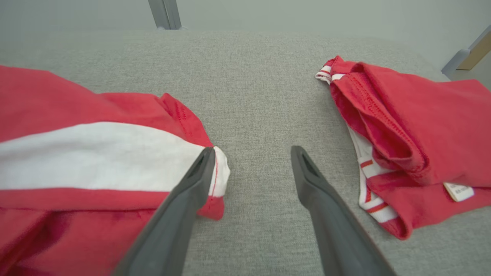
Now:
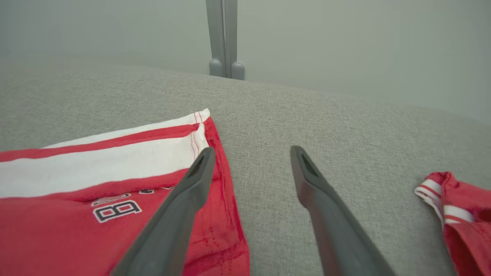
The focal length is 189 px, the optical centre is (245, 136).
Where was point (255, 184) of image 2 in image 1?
[186, 85]
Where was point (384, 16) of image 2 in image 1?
out of view
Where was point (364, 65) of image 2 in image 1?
[298, 14]
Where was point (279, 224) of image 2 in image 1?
[206, 105]
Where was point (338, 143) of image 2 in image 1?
[257, 55]
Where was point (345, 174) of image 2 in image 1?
[261, 72]
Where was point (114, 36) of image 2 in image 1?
[50, 17]
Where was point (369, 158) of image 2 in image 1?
[282, 61]
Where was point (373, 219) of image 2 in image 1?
[280, 95]
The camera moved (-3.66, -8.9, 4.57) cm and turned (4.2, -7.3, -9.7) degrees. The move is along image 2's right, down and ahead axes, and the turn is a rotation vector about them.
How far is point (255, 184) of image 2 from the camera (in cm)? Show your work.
Same point in image 1: (186, 85)
Lens distortion: small
Without the rotation = (186, 85) rotated by (-4.2, 7.3, 9.7) degrees = (220, 94)
Shift in y = 94 - 184 = -90 px
Pixels from centre = 94 - 136 = -42 px
Depth = (focal length * move down - pixels from centre * move ahead) / shift = (189 * (-8.9) - (-42) * 4.57) / (-90) = (-1682.1 - (-191.94)) / (-90) = -1490.16 / (-90) = 16.6 cm
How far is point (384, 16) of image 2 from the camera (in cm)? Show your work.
Same point in image 1: out of view, so can't triangulate
Depth by eye ~ 39.8 cm
